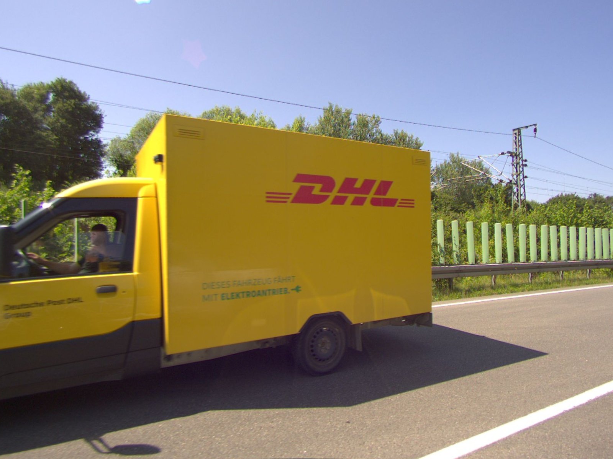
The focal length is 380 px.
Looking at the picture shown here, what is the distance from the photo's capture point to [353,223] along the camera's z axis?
13.8 ft

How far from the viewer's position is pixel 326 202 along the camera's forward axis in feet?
13.1

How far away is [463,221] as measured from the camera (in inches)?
202

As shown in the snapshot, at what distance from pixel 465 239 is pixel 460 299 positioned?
786 mm

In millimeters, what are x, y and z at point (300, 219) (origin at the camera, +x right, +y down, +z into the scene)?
(-67, -96, 3849)

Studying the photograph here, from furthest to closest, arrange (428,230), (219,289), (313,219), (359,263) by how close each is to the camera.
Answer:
(428,230), (359,263), (313,219), (219,289)

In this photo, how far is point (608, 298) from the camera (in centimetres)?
896

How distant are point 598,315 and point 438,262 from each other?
15.0 feet

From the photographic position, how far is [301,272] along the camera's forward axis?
3823 millimetres

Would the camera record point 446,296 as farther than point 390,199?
Yes

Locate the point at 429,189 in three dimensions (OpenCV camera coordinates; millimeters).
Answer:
(1562, -495, 4789)

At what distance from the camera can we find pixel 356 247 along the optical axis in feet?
13.7

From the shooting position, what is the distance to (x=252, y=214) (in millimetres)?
3915

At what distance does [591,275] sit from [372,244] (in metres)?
13.5

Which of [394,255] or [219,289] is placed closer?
[219,289]

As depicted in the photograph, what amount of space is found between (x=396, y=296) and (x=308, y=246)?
4.41 feet

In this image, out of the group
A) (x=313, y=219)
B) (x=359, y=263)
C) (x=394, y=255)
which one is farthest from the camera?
(x=394, y=255)

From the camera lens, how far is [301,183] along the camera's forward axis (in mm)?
3822

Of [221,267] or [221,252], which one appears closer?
[221,267]

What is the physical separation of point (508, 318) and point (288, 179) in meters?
5.18

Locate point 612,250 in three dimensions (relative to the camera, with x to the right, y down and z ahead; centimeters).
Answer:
(1283, 85, 1583)

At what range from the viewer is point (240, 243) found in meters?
3.74

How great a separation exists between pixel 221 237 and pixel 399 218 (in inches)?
83.2
